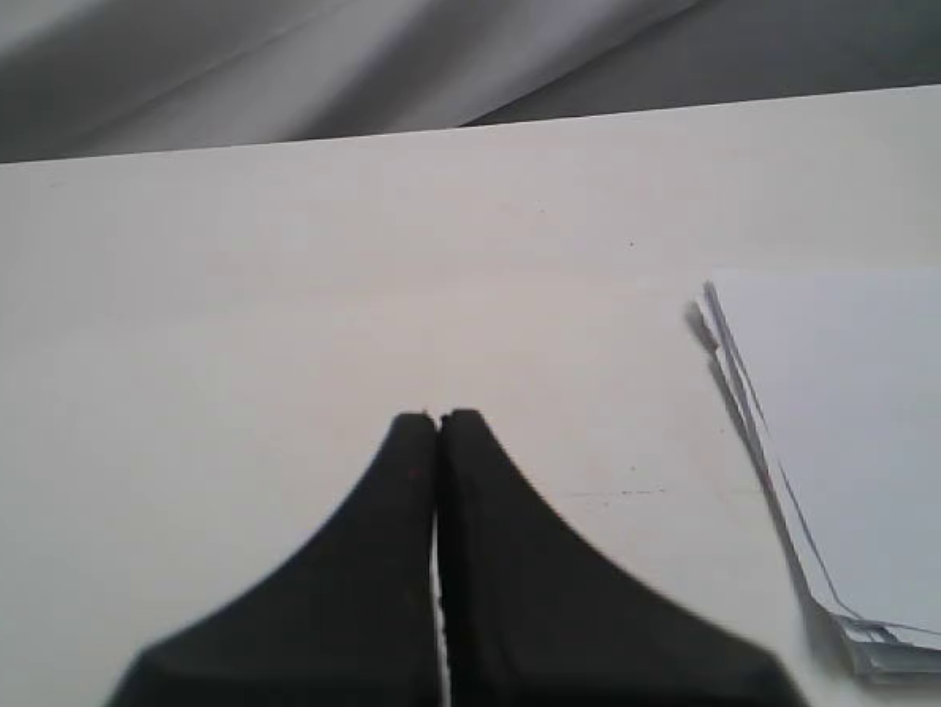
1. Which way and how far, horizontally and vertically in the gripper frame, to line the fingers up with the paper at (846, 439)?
It's 173 millimetres right and 103 millimetres down in the gripper's frame.
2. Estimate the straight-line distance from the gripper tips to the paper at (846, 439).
The gap is 276 millimetres.
